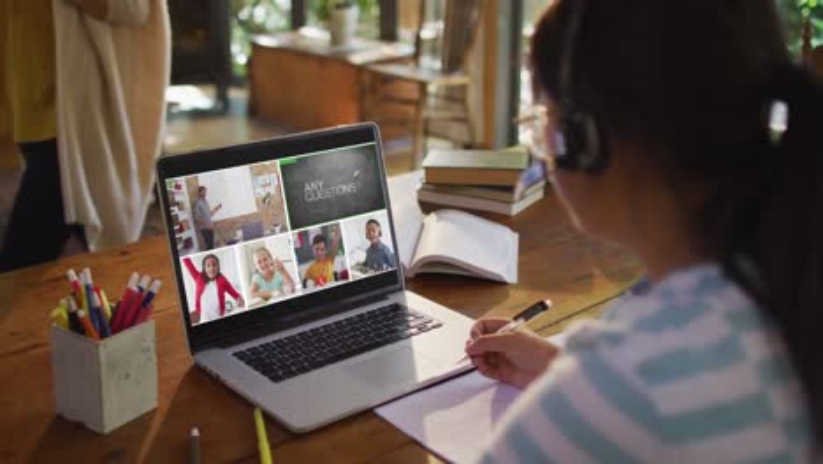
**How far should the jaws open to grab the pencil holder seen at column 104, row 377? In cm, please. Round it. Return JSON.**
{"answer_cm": 10}

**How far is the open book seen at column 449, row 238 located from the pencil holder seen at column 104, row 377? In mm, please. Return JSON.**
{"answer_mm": 654}

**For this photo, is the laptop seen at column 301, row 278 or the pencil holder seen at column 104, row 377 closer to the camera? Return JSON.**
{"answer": "pencil holder"}

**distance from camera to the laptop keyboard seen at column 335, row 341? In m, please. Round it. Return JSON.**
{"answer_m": 1.87}

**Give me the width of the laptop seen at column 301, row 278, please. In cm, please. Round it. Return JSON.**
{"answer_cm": 38}

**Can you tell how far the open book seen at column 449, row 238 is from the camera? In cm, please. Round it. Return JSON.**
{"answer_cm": 217}

